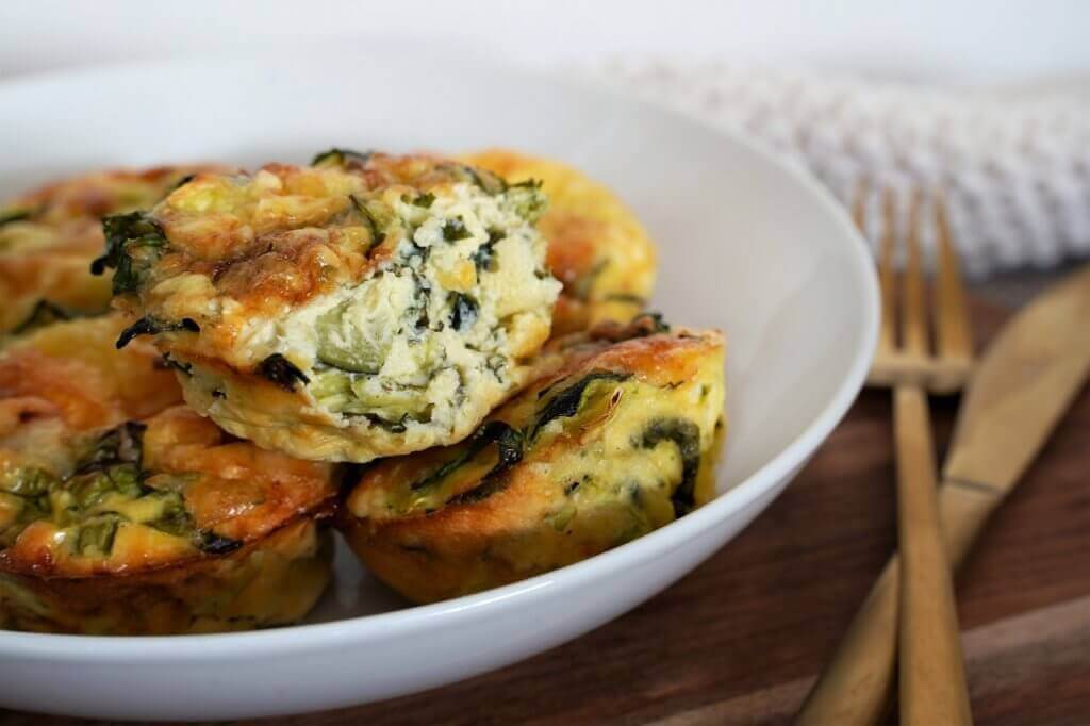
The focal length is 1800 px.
Q1. Give me the range from the camera to the fork tine at x=951, y=292. Use inches.
A1. 17.4 inches

Q2. Estimate how far from the lens the egg muffin at x=343, y=298 is. Use inches.
A2. 11.4 inches

Q3. The fork handle at x=923, y=578 to the fork tine at x=951, y=292, how far in inches?
A3. 5.0 inches

